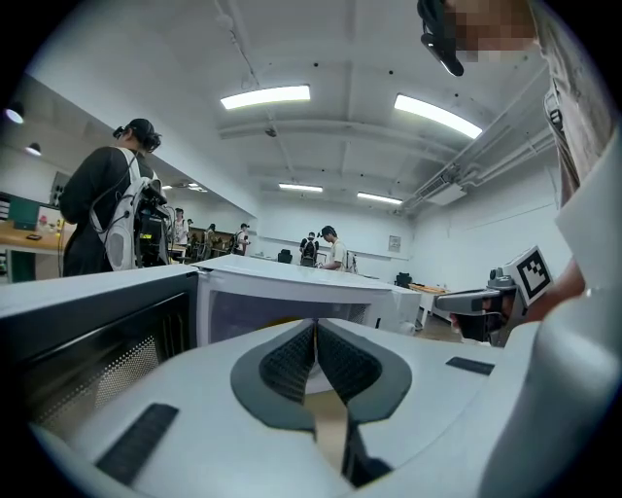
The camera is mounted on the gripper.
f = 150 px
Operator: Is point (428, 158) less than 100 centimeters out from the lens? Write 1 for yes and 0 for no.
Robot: 0
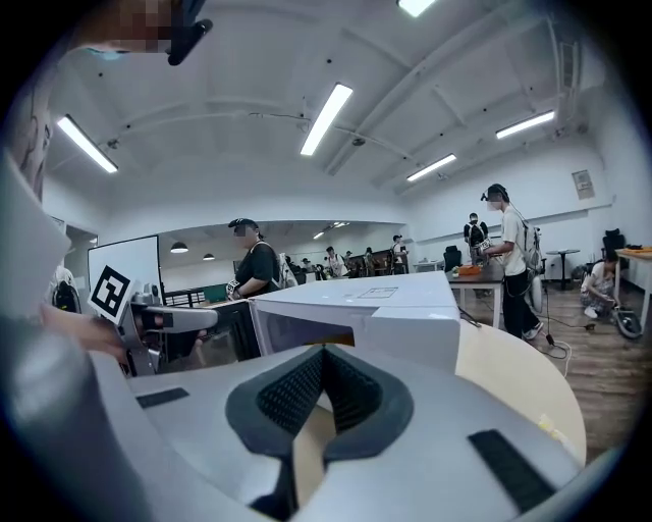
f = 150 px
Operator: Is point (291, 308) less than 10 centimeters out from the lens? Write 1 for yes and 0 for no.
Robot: 0
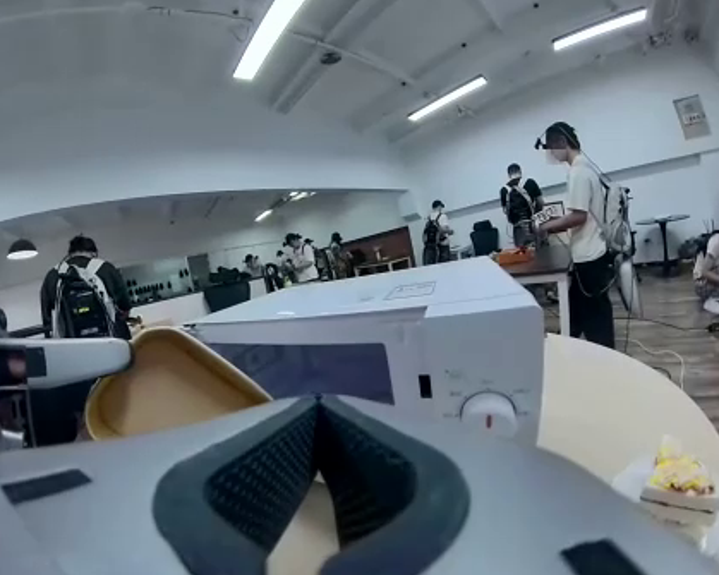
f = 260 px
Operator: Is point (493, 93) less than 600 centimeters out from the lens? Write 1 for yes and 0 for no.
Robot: 1
